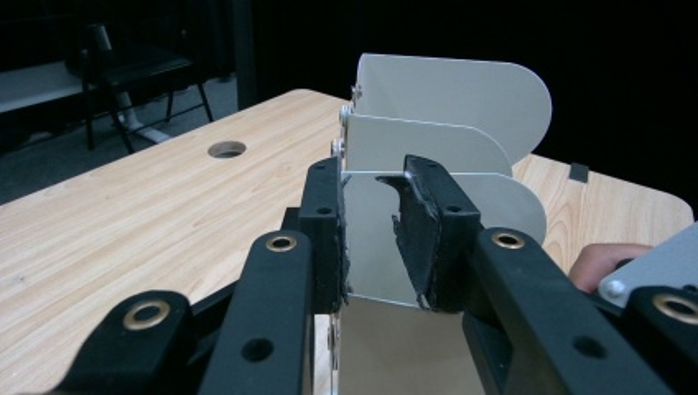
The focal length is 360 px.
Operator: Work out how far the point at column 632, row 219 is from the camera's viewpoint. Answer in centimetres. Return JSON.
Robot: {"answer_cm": 38.0}
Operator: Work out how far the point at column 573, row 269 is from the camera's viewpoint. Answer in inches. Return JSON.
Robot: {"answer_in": 7.9}
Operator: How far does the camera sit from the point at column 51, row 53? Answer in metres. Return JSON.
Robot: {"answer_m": 1.507}
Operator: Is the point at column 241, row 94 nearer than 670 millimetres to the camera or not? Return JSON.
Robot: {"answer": false}
